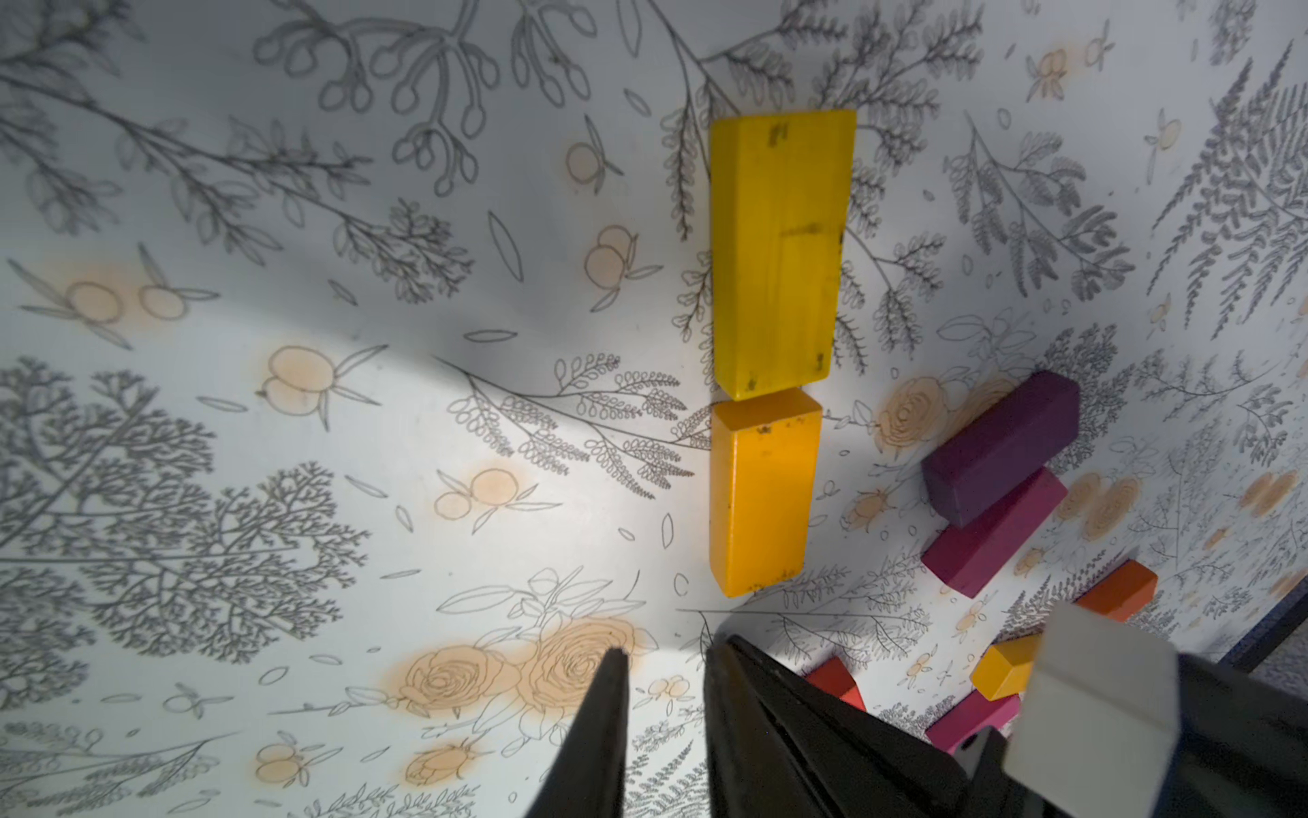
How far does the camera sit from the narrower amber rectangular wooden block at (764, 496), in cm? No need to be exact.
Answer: Around 13 centimetres.
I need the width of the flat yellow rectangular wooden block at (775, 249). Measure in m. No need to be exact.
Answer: Around 0.03 metres.
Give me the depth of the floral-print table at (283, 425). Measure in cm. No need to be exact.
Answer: Around 10 centimetres.
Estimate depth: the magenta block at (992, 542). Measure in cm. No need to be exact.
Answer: Around 19 centimetres.
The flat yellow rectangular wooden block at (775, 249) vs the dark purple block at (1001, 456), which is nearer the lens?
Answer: The flat yellow rectangular wooden block.
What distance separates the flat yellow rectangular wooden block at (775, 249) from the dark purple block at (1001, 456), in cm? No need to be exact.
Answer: Around 13 centimetres.
